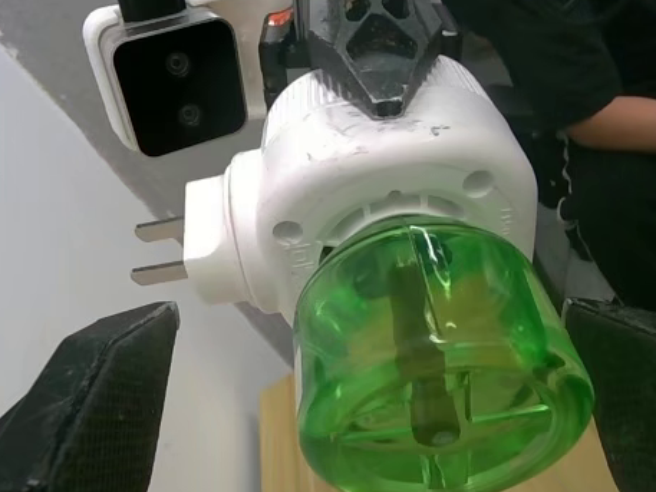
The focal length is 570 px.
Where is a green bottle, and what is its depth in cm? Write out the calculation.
Pixel: (445, 385)
Opposite edges: (297, 365), (576, 353)
Size in pixels = sqrt((576 - 297)^2 + (365 - 353)^2) = 279 px
Real size ≈ 4.2 cm
Depth = focal length * real size / size in pixels = 570 * 4.2 / 279 = 8.6 cm
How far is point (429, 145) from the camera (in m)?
0.092
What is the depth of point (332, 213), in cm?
9.7
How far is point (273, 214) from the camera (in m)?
0.098
